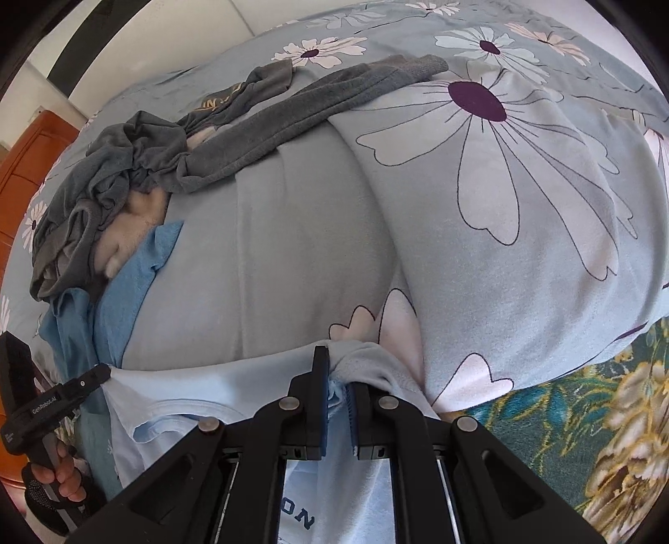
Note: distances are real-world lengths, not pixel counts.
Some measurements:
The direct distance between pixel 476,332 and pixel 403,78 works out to 18.3 cm.
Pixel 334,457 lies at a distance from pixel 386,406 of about 5.4 cm.
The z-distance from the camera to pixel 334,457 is 10.4 cm.
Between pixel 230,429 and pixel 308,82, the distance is 33.3 cm.
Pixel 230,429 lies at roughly 6.9 cm from the camera.
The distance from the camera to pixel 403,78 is 14.1 cm.
